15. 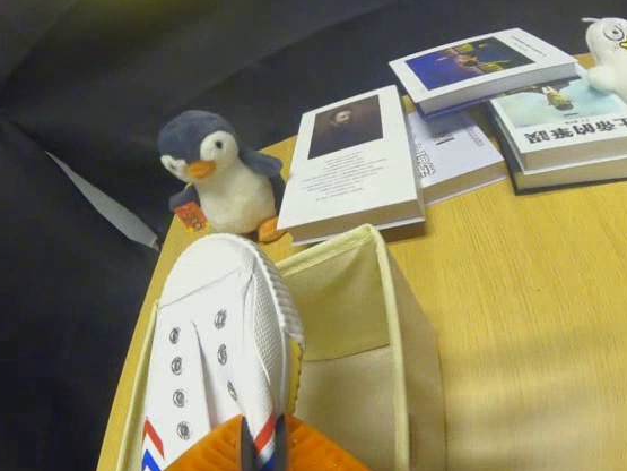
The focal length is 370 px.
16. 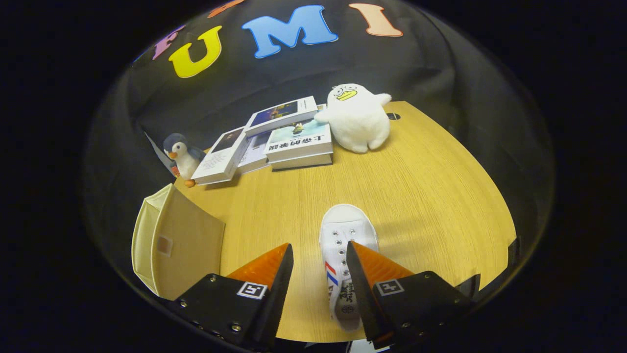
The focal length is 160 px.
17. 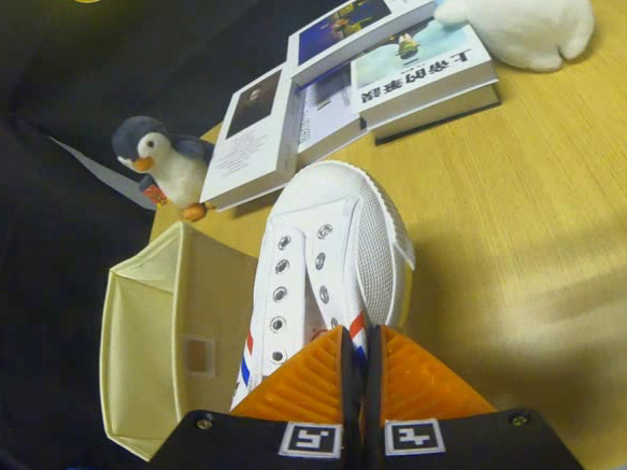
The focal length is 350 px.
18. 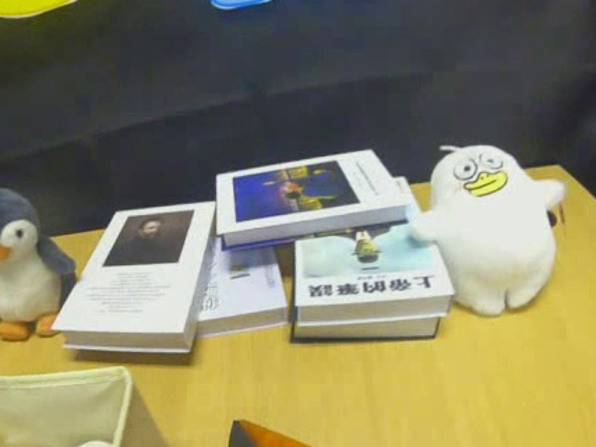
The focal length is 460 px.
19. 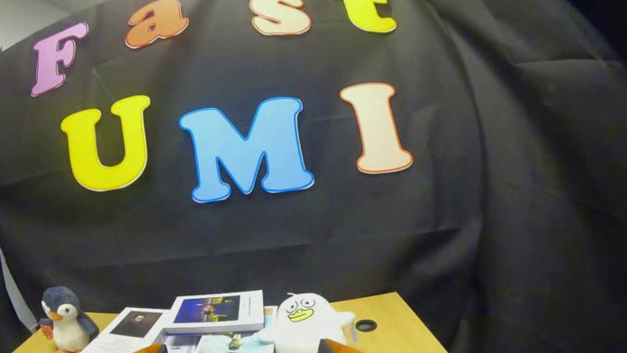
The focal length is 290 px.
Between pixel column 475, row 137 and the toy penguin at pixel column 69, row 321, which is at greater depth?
Pixel column 475, row 137
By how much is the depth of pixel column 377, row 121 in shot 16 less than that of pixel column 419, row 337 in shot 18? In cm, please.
16.8 cm
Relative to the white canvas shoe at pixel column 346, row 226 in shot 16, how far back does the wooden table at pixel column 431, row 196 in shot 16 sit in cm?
Around 4.2 cm
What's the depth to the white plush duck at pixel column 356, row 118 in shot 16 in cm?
Around 30.6 cm
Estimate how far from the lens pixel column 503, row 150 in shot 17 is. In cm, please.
Around 29.6 cm
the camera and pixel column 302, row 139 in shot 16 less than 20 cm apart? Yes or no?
No
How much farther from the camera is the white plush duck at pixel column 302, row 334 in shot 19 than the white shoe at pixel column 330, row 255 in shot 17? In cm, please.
28.3 cm
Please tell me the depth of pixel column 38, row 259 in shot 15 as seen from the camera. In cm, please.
Around 71.5 cm
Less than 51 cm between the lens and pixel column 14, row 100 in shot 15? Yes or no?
No
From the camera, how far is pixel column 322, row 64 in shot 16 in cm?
Around 48.6 cm
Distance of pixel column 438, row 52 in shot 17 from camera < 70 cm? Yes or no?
Yes
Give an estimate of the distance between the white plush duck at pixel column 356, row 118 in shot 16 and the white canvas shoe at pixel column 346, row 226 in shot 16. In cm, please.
Around 24.7 cm
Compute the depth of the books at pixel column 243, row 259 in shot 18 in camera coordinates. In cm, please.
Around 58.5 cm
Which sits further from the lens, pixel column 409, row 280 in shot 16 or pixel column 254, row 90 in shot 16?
Pixel column 254, row 90 in shot 16
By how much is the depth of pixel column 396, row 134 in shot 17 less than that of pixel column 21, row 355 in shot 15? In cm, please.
22.1 cm
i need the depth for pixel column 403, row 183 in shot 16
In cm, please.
Around 28.3 cm
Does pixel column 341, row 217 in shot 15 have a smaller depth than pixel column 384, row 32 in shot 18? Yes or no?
Yes
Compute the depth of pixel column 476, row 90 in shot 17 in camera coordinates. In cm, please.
Around 29.6 cm
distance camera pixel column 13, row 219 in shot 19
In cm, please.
Around 66.7 cm
